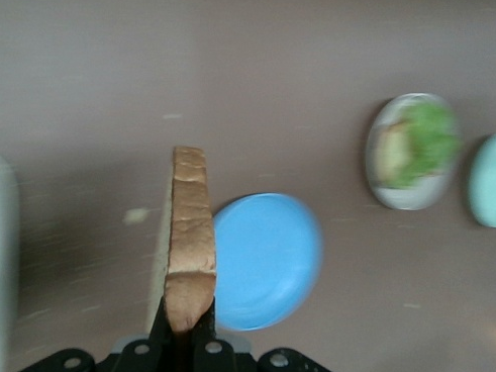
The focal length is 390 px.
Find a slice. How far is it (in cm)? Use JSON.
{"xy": [191, 237], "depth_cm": 16.3}
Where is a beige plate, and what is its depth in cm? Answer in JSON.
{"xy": [382, 181], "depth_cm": 63.6}
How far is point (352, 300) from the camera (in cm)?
67.1
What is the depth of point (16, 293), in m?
0.435
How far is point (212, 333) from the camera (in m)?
0.129
